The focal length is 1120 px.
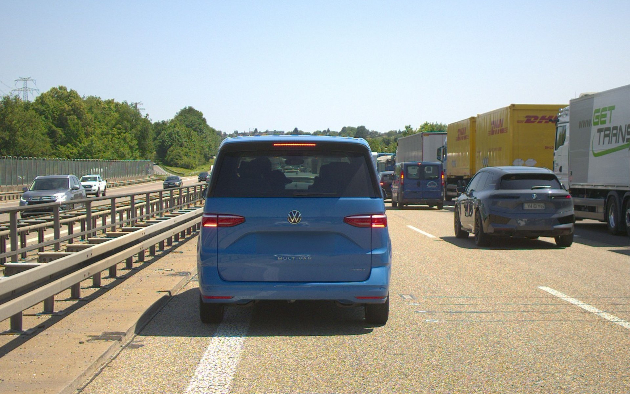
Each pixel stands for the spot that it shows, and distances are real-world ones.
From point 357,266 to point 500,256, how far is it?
36.4 feet

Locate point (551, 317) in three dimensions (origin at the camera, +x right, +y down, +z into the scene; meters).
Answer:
(2.58, 1.34, 12.16)

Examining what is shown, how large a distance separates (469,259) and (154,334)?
1042 cm

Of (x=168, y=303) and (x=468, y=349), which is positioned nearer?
(x=468, y=349)

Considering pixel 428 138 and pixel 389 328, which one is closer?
pixel 389 328

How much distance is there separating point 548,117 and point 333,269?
32884 mm

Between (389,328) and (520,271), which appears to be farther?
(520,271)

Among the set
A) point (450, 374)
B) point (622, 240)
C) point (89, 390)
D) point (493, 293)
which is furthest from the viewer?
point (622, 240)

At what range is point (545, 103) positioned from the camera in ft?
137

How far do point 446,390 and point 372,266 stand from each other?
102 inches

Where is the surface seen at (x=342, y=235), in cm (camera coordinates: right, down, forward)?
(27, 39, 1041)

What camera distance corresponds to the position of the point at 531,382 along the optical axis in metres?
8.38

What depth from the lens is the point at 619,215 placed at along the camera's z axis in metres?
28.1

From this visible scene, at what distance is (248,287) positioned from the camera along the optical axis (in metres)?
10.4

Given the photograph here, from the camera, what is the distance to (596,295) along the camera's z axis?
14.3 meters

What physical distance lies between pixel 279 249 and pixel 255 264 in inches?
10.6

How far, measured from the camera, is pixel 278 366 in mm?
8997

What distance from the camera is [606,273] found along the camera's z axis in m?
17.5

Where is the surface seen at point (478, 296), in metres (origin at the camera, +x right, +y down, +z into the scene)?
(2.10, 1.30, 14.22)

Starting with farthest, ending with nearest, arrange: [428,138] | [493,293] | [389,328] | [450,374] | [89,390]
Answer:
[428,138] > [493,293] > [389,328] > [450,374] > [89,390]

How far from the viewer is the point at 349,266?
34.1ft

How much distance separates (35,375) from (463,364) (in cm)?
335

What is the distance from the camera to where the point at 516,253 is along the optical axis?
72.0 feet
